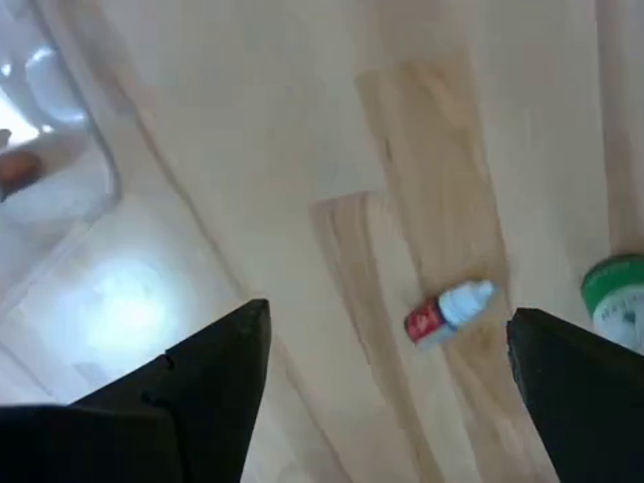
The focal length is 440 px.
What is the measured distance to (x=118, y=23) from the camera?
0.589 feet

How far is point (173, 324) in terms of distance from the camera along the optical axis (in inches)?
10.69

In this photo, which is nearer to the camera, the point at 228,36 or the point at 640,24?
the point at 640,24

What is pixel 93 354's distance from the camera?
12.13 inches

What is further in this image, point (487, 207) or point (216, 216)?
point (216, 216)

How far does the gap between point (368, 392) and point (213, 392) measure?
0.688ft

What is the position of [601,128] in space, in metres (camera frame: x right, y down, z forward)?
(0.106, -0.043, 0.156)

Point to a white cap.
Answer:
(448, 311)

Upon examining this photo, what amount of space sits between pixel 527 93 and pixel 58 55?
194 mm

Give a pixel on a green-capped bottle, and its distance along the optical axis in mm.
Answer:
(640, 309), 154 mm

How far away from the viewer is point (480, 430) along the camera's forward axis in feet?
0.868

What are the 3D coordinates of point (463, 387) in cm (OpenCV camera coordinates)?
(8.3, 8.5, 24.7)

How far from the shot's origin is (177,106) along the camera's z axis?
19.3 centimetres

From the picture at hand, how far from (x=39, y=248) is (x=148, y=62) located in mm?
142

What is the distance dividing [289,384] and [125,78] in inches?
7.61

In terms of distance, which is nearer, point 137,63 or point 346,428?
point 137,63

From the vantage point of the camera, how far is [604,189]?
0.168 meters

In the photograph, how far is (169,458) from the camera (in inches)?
2.36

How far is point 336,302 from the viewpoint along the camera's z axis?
232mm
